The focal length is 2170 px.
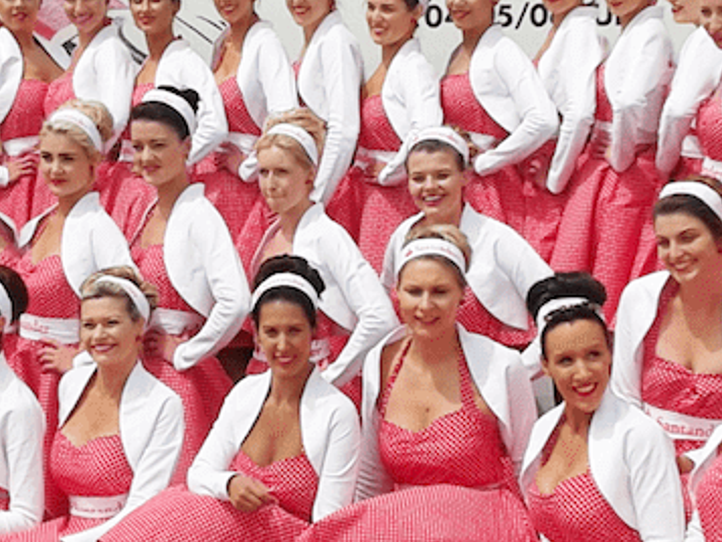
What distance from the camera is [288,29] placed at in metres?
7.30

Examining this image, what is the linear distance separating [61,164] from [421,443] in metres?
1.37

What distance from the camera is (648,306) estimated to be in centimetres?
522

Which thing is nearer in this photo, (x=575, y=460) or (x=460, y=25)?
(x=575, y=460)

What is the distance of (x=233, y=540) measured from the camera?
515 centimetres

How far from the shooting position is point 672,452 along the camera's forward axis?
4808 mm

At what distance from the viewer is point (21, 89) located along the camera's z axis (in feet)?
21.7

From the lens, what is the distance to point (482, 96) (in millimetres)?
6170

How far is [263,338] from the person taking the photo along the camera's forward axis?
17.3 feet

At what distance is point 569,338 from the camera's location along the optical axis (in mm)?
4838

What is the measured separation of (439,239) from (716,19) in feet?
3.34

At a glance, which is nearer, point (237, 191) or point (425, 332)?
point (425, 332)

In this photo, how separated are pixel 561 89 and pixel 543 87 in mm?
69

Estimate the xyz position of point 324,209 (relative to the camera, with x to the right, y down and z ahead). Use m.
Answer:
(-0.10, -0.18, 6.19)

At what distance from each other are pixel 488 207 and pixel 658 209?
1.07m

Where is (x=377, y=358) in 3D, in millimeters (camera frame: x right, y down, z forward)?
(41, 224, 5532)

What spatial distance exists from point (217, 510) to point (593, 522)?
93 cm

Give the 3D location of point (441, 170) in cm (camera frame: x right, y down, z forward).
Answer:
(21, -26, 566)

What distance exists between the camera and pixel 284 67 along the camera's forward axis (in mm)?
6310

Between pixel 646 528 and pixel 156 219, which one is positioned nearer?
pixel 646 528

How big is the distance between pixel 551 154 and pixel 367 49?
4.01ft
